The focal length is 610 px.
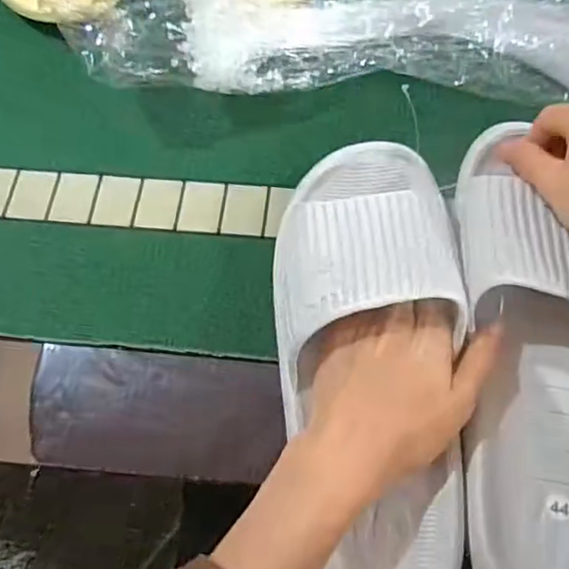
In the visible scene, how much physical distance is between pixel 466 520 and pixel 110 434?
0.694 ft

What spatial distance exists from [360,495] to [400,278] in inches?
4.40

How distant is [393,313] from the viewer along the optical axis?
1.135 ft

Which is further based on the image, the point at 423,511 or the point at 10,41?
the point at 10,41

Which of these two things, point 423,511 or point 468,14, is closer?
point 423,511

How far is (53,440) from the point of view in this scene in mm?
391

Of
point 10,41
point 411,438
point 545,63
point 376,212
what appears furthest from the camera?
point 10,41

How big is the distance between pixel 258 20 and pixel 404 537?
35.1 centimetres

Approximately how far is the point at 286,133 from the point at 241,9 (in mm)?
94

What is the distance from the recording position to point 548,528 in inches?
12.96

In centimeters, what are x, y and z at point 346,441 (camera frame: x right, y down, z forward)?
(3.2, 7.9, 31.7)

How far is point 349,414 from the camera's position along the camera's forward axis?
324mm

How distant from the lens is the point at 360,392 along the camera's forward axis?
0.329 m

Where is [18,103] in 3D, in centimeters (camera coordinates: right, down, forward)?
(-28.7, -19.8, 66.4)

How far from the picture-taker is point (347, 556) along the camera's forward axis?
33.8 centimetres

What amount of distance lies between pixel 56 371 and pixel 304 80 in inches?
10.26

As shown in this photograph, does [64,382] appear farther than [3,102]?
No

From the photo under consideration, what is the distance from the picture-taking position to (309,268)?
1.168 feet

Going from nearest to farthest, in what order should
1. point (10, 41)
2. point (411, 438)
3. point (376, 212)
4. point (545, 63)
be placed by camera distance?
point (411, 438)
point (376, 212)
point (545, 63)
point (10, 41)

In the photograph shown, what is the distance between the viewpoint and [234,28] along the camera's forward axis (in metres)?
0.423

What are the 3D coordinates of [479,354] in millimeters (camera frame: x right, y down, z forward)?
(108, 38, 336)

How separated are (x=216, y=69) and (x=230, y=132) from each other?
1.96 inches

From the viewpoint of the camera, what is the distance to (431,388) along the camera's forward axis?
1.066 ft
